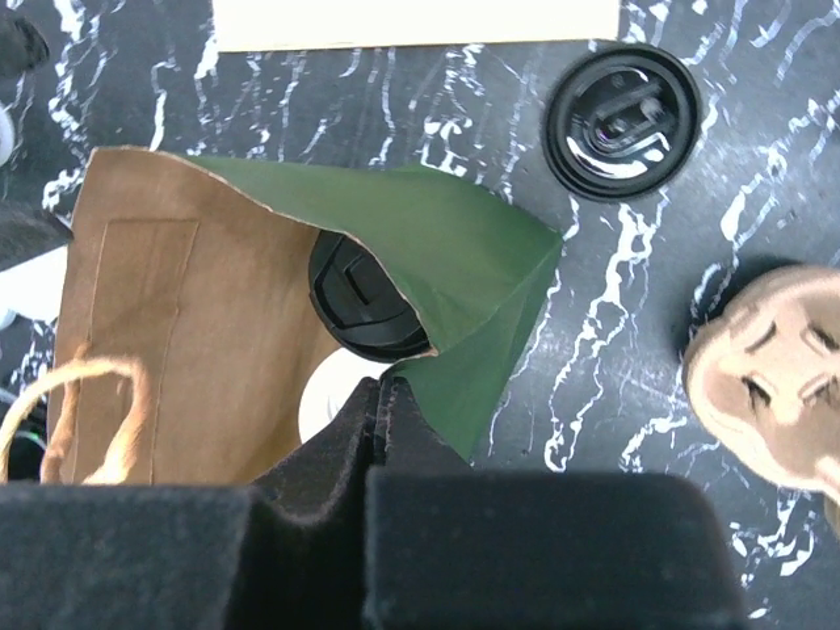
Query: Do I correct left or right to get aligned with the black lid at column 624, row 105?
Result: right
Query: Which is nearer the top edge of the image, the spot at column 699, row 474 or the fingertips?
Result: the fingertips
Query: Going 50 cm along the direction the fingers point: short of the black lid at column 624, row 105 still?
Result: no
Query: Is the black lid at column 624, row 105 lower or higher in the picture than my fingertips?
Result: higher
